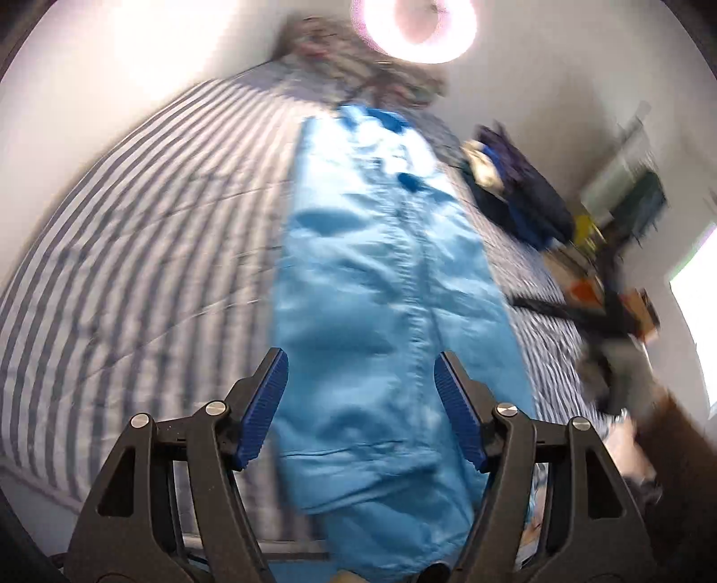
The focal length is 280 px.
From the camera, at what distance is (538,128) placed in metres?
1.514

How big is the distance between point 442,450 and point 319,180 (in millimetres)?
335

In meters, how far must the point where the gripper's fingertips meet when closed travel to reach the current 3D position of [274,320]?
0.113

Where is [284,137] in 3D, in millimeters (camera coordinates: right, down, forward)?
(-130, -253, 423)

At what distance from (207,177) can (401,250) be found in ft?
0.843

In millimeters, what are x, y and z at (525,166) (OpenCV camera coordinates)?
(414, -293, 557)

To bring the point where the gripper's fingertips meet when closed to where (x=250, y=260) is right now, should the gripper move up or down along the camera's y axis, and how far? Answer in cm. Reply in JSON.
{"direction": "up", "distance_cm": 5.7}

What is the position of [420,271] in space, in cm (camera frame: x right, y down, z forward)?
(7.3, -1.4, 32.4)

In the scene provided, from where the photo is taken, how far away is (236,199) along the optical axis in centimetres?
28.8

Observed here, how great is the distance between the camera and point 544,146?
64.13 inches

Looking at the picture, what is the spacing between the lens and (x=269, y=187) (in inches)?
12.83

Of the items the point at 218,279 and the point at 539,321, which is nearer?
the point at 218,279

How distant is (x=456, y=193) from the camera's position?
0.633 meters

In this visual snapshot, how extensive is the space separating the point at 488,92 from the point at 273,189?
5.959ft

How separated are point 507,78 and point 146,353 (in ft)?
6.960

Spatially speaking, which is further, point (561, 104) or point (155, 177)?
point (561, 104)

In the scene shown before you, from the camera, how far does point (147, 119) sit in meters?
0.298

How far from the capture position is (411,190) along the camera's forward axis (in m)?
0.451

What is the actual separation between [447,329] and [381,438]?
14.7cm

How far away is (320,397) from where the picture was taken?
0.653 feet

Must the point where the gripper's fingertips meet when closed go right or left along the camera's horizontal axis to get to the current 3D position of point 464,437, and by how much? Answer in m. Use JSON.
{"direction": "right", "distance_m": 0.036}

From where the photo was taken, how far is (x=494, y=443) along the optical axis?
0.212ft

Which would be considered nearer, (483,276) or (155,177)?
(155,177)

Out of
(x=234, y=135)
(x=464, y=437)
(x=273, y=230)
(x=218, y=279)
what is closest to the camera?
(x=464, y=437)

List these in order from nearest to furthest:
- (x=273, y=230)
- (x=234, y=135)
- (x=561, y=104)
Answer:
(x=273, y=230) → (x=234, y=135) → (x=561, y=104)

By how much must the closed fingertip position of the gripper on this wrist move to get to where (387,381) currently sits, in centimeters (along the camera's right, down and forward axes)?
(2.5, 5.0, 9.9)

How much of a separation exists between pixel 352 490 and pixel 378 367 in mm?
109
